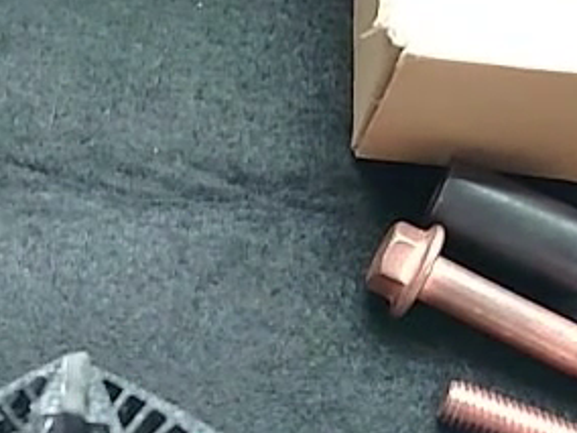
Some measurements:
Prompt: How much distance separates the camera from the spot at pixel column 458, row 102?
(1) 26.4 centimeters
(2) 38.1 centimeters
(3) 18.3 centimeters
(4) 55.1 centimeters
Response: (3)

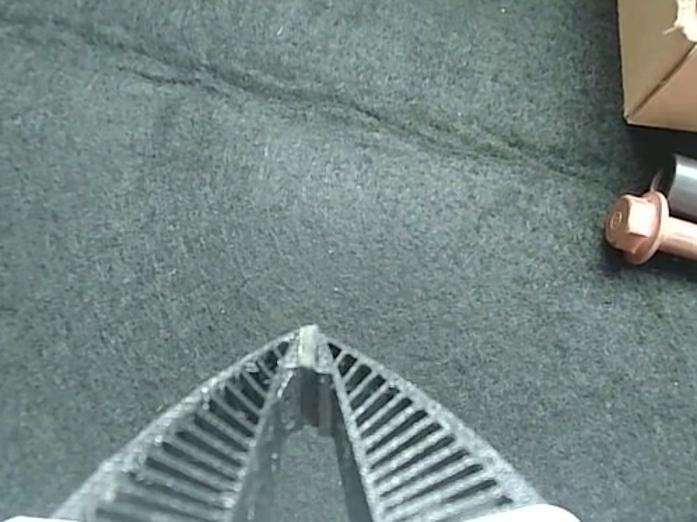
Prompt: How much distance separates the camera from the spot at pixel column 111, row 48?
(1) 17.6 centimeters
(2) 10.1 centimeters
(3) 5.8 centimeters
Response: (1)

